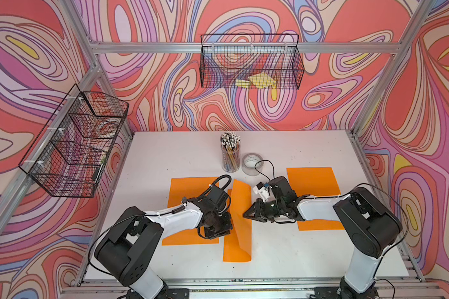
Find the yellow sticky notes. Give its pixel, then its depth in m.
(261, 79), 0.931 m
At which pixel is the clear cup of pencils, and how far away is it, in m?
(230, 141), 0.947 m
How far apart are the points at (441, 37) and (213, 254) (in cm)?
104.6
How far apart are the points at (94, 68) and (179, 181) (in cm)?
56.4
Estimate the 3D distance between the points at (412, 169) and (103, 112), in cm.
124.5
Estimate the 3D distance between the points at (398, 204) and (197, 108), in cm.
97.4
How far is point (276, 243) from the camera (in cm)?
87.5
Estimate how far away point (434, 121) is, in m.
0.78
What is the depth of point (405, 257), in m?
0.86
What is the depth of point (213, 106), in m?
1.15
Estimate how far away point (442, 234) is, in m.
0.76
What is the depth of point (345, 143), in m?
1.21
